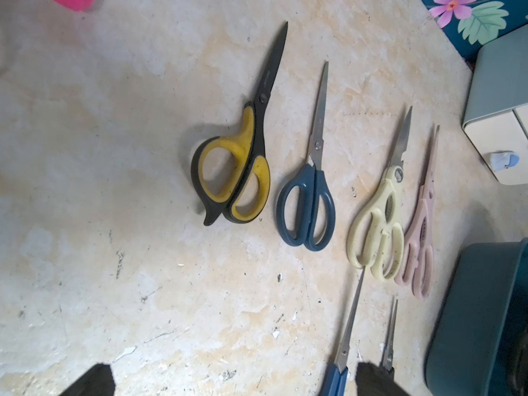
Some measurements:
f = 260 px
**What planar nudge makes the fingers point straight at the scissors at (246, 145)? Reply in plain English.**
Approximately 0 inches to the right and 2 inches up.

**The scissors at (246, 145) is how far from the camera? Reply in plain English.**
About 8 inches from the camera.

